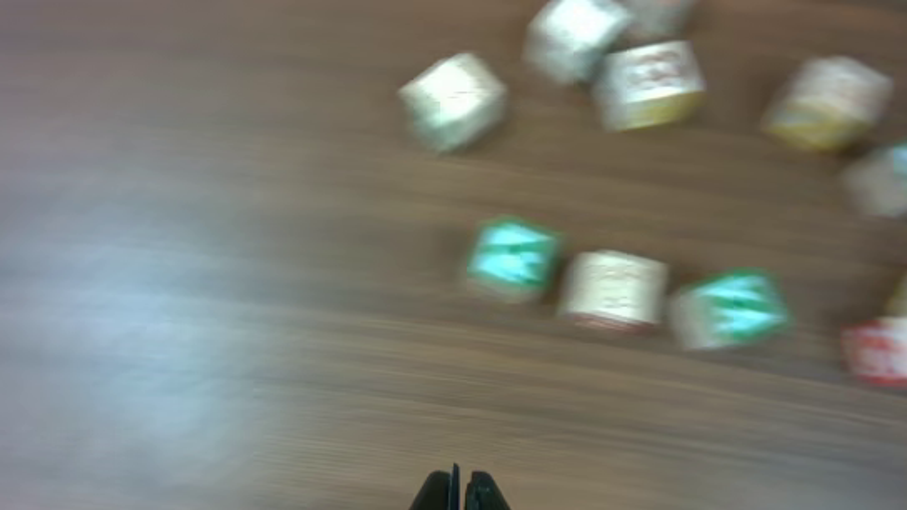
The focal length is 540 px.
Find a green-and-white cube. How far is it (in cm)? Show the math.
Position in the image: (454, 97)
Opposite edges: (430, 67), (478, 135)
Apparent size = √((478 - 430)² + (135 - 67)²) = 83 px
Actual size ≈ 4.4 cm
Depth = focal length · actual size / apparent size = 540 · 4.4 / 83 = 28.6 cm
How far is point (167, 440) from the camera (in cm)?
26.6
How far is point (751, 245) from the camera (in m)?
0.29
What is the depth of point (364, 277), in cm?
28.6
